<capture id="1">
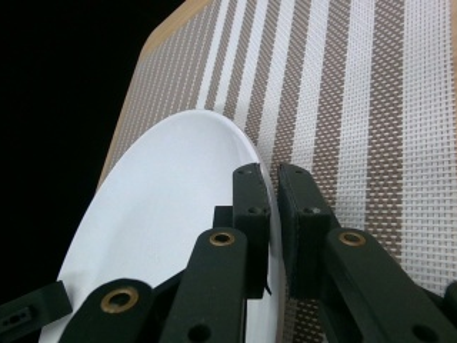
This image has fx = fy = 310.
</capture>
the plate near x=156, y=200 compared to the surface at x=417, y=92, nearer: The surface at x=417, y=92
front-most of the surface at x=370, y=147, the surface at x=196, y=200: The surface at x=370, y=147
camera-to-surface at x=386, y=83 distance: 10.8 centimetres
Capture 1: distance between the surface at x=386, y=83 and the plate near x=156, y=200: 15.2 centimetres
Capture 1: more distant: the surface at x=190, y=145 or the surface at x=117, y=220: The surface at x=117, y=220
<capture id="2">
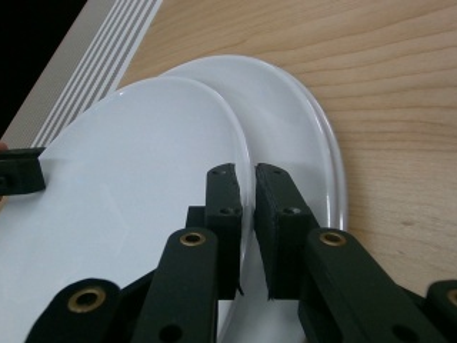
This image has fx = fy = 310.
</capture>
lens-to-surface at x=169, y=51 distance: 27.0 centimetres
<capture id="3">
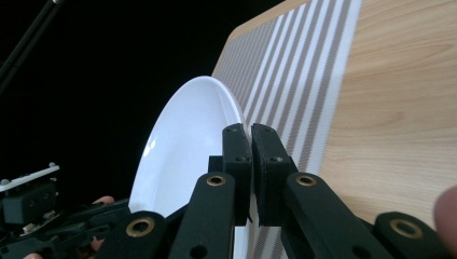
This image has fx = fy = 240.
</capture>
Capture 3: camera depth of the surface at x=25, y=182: 25.2 centimetres
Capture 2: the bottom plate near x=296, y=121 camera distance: 12.6 centimetres
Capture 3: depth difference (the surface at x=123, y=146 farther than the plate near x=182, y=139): 78.3 centimetres
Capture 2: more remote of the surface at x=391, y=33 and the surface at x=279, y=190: The surface at x=391, y=33
